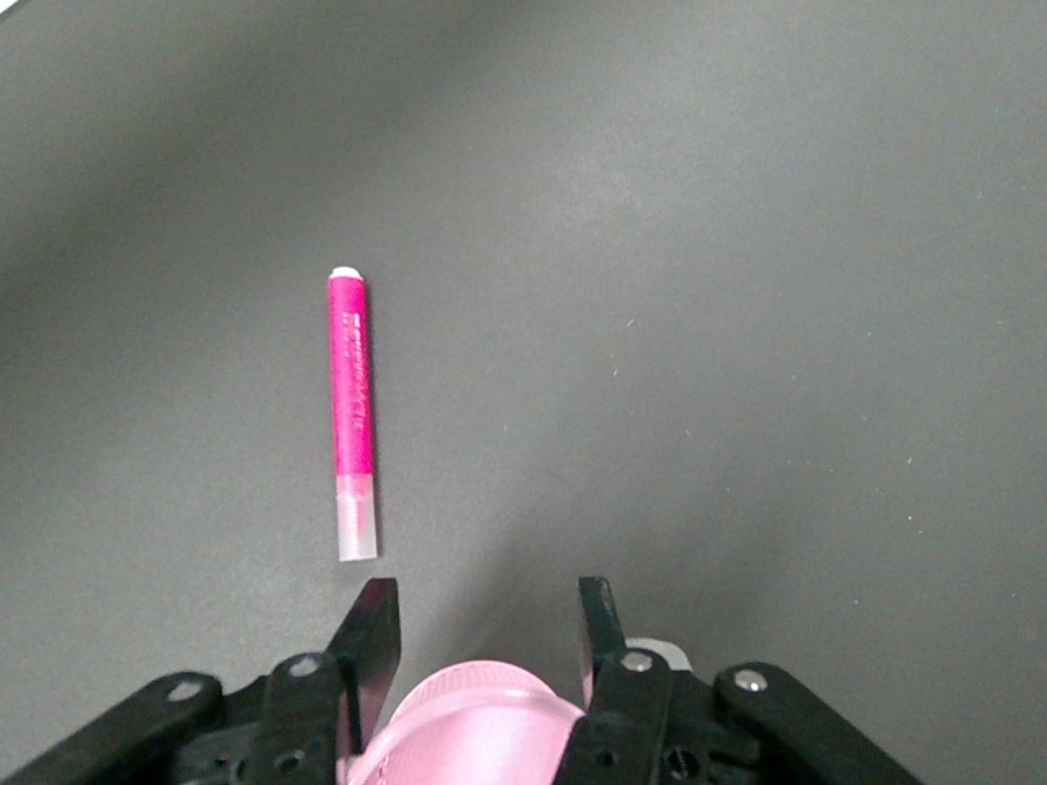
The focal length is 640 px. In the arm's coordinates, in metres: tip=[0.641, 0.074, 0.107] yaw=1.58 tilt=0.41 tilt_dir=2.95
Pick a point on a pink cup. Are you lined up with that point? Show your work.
Pink cup: pixel (481, 723)
Spot straight below the gripper: (483, 626)
Offset right in the picture ~ -0.001 m
Offset up in the picture ~ -0.024 m
Picture right, in the arm's axes = (cos(yaw), sin(yaw)) = (cos(1.58), sin(1.58)) = (-0.009, 1.000)
Picture up, in the arm's axes = (-sin(yaw), cos(yaw)) = (-1.000, -0.009)
Move = offset right * picture right + offset up * picture up = -0.001 * (-0.009, 1.000) + (-0.024) * (-1.000, -0.009) = (0.024, -0.001) m
Goal = tip + move = (0.641, 0.074) + (0.024, -0.001) = (0.665, 0.073) m
Distance to move = sqrt(0.024**2 + (-0.001)**2) = 0.024 m
Lined up (within 0.02 m)? 0.024 >= 0.02, so no
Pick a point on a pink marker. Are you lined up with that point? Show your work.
Pink marker: pixel (347, 295)
Spot straight below the gripper: (483, 626)
Offset right in the picture ~ -0.064 m
Offset up in the picture ~ 0.145 m
Picture right, in the arm's axes = (cos(yaw), sin(yaw)) = (cos(1.58), sin(1.58)) = (-0.009, 1.000)
Picture up, in the arm's axes = (-sin(yaw), cos(yaw)) = (-1.000, -0.009)
Move = offset right * picture right + offset up * picture up = -0.064 * (-0.009, 1.000) + 0.145 * (-1.000, -0.009) = (-0.144, -0.065) m
Goal = tip + move = (0.641, 0.074) + (-0.144, -0.065) = (0.497, 0.009) m
Distance to move = sqrt((-0.144)**2 + (-0.065)**2) = 0.158 m
Lined up (within 0.02 m)? 0.158 >= 0.02, so no
